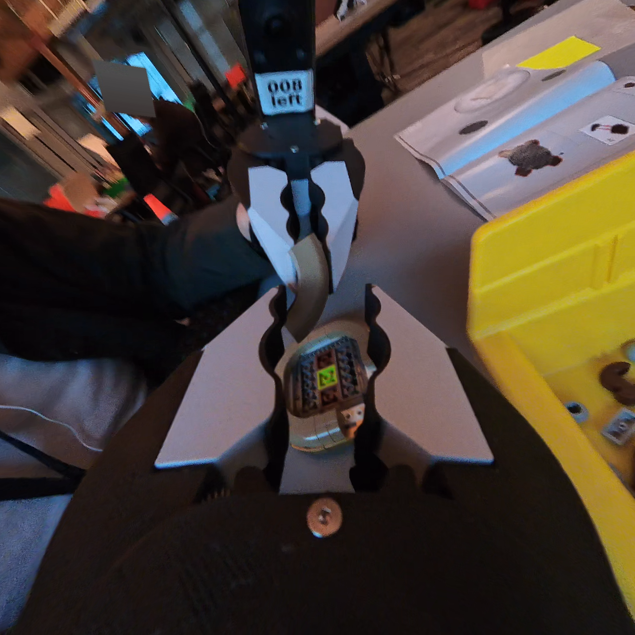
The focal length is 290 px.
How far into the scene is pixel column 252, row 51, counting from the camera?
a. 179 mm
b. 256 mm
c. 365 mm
a

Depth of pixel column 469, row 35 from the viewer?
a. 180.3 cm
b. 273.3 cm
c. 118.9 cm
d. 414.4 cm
b

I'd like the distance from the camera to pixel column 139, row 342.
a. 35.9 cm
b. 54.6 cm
a

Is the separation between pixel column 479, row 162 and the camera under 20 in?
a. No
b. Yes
b

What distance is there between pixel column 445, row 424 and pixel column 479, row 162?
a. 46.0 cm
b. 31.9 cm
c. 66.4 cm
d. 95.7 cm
b

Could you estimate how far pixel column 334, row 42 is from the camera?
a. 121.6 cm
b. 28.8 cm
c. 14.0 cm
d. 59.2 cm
a

